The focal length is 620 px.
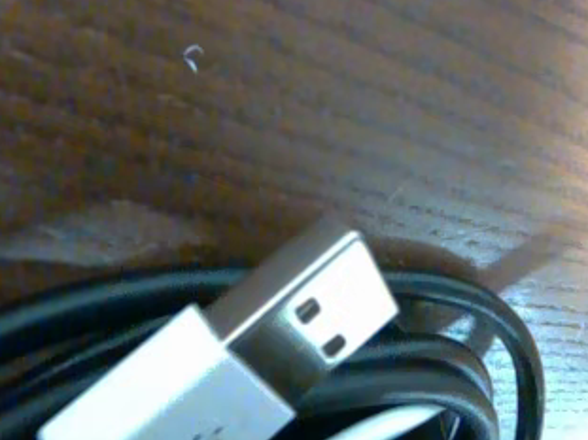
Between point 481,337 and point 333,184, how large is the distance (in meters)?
0.04

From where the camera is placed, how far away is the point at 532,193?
85mm

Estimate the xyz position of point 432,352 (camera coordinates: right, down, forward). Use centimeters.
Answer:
(1.9, 1.8, 8.4)

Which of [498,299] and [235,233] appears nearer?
[235,233]

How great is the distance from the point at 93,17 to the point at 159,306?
3.1 centimetres

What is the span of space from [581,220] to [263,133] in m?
0.06

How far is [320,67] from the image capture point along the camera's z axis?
0.06 m

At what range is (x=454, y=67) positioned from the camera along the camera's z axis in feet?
0.22

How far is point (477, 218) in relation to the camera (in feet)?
0.28

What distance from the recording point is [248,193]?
0.07 metres

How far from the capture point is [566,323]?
0.11 metres

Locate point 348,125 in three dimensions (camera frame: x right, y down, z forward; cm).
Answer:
(0.6, -1.0, 6.7)

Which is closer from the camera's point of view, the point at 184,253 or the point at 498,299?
the point at 184,253

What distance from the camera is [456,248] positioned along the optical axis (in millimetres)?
86

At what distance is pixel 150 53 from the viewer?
0.179 ft

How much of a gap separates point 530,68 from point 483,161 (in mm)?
13

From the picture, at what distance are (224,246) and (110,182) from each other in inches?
0.60

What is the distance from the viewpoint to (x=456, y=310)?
0.09 metres

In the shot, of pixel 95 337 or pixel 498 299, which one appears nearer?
pixel 95 337

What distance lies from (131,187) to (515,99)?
0.05m

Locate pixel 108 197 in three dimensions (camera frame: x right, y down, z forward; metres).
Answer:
(-0.018, -0.002, 0.061)
